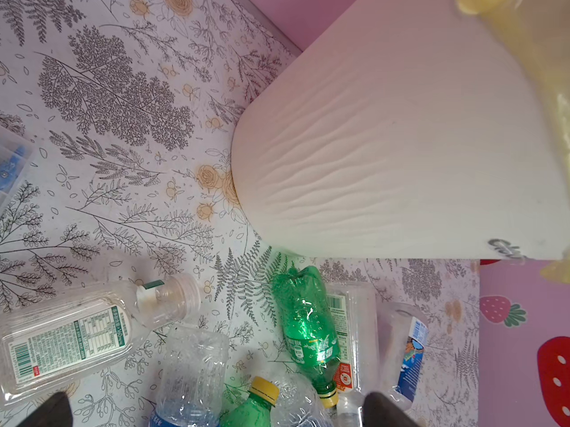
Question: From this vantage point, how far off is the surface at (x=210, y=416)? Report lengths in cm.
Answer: about 24.5 centimeters

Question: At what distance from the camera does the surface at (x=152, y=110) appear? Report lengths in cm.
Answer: about 31.3 centimeters

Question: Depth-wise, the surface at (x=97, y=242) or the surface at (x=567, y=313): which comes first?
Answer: the surface at (x=97, y=242)

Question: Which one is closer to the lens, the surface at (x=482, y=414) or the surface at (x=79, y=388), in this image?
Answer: the surface at (x=79, y=388)

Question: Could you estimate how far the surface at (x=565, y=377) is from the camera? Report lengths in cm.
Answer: about 73.8 centimeters

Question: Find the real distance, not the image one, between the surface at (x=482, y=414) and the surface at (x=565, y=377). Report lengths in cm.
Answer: about 17.4 centimeters

